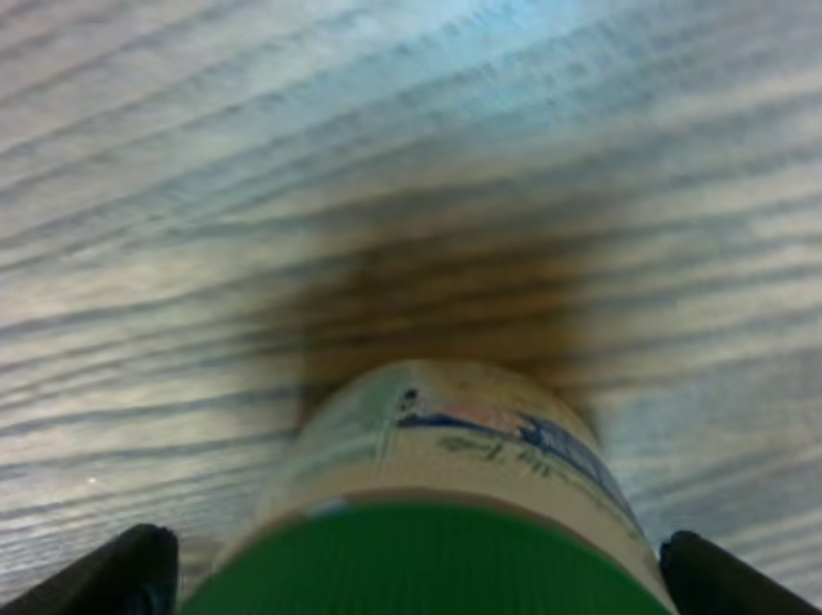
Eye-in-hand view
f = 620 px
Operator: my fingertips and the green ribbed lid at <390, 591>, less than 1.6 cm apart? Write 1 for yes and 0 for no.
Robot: 0
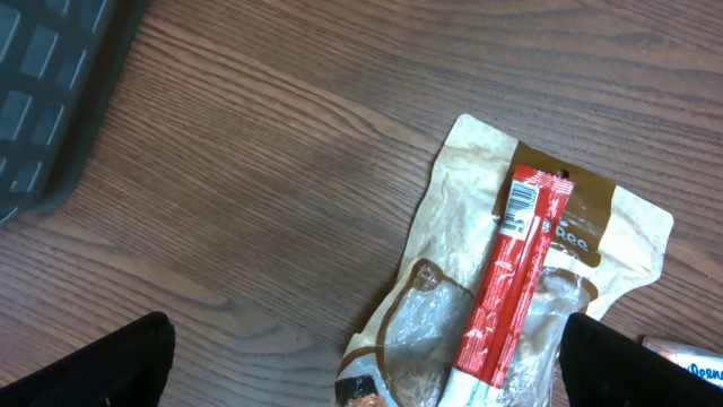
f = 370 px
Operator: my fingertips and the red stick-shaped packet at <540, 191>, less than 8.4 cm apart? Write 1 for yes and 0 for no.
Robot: 0
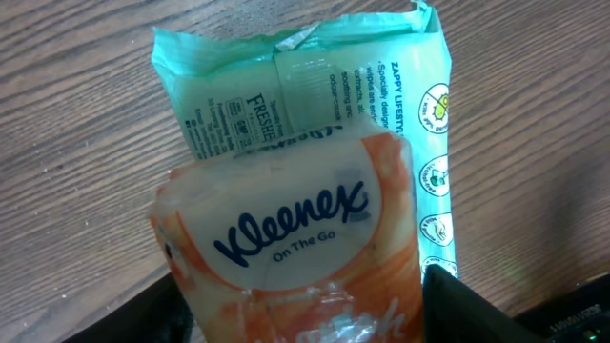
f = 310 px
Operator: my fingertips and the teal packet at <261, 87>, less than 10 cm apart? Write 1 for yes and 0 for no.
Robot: 1
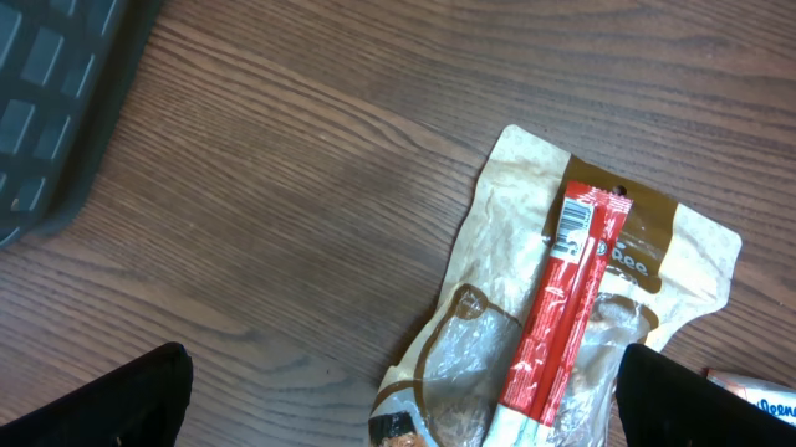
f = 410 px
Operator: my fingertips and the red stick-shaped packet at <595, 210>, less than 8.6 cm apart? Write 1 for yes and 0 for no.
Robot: 0
